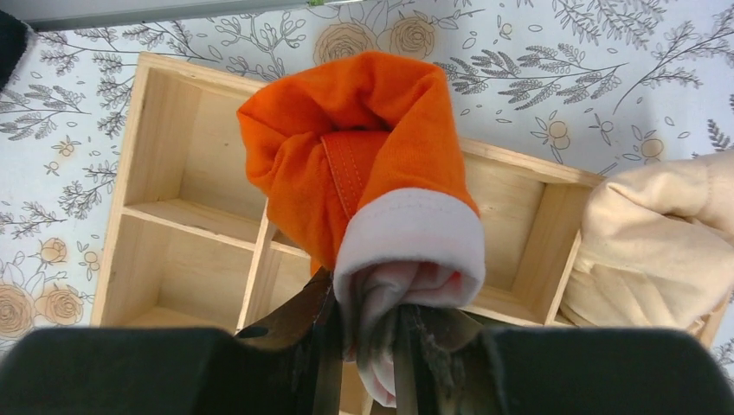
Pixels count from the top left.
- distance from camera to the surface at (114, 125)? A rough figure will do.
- 24 cm
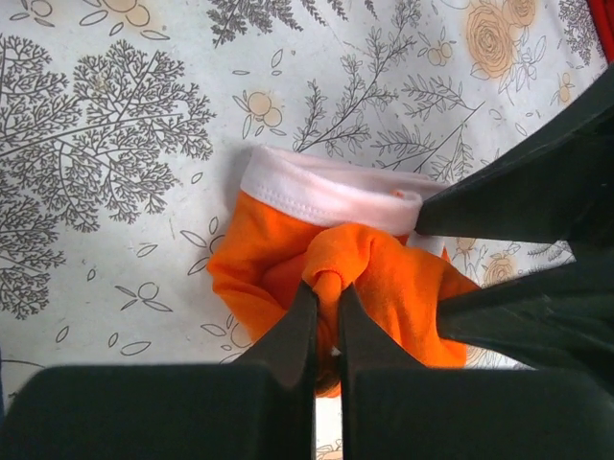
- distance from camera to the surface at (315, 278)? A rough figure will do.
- 13 cm
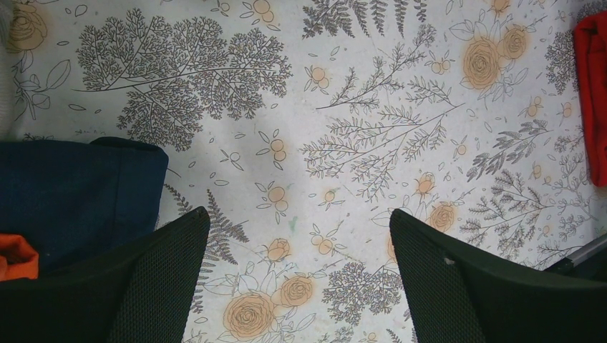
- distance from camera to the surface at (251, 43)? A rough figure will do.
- 21 cm
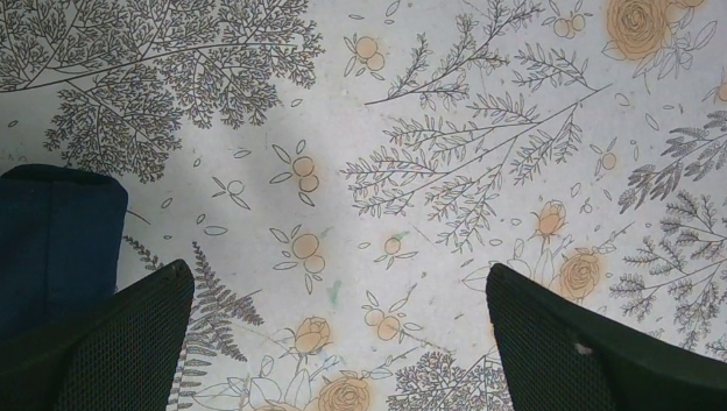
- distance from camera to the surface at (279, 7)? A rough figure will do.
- 21 cm
